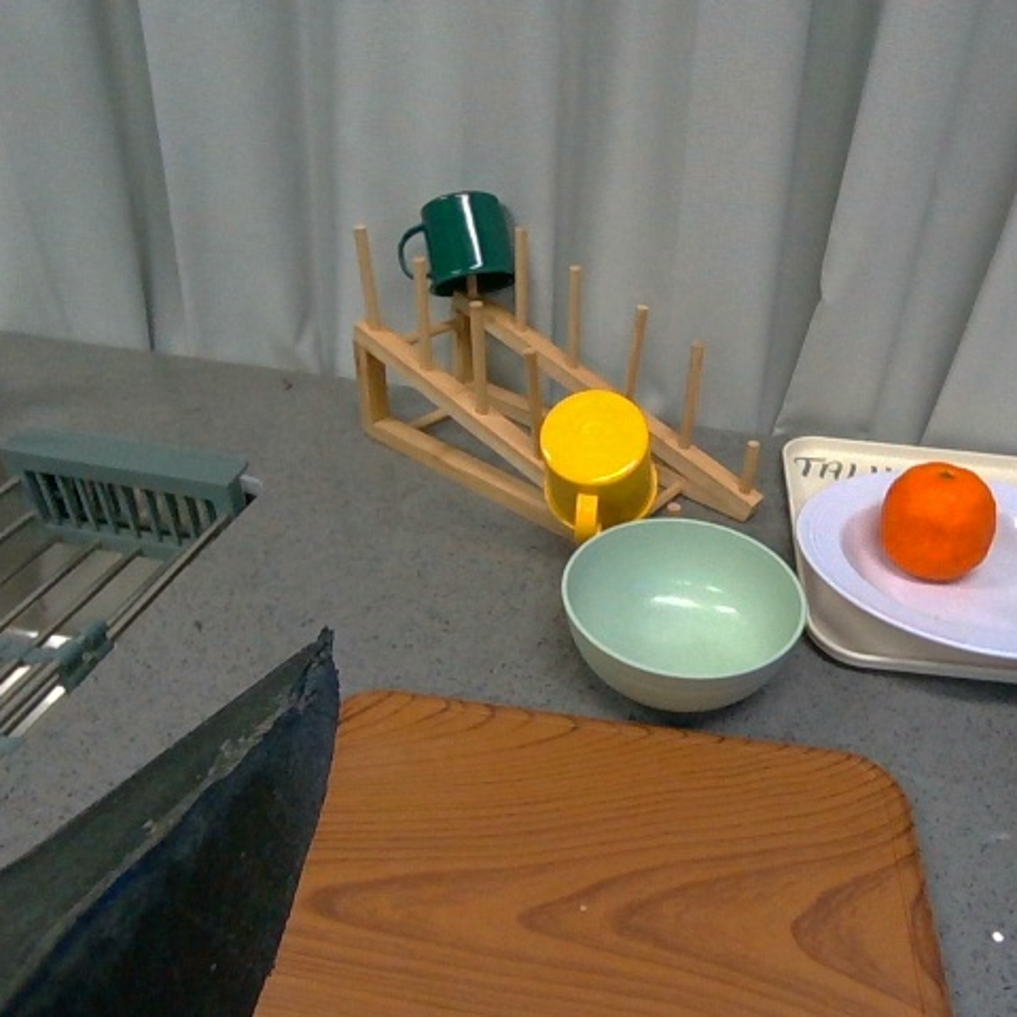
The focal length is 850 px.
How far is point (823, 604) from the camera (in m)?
0.55
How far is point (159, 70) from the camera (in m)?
0.68
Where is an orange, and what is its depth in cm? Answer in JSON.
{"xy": [937, 518], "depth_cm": 54.9}
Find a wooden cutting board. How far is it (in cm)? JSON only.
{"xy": [513, 863], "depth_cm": 38.2}
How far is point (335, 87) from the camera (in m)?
0.68
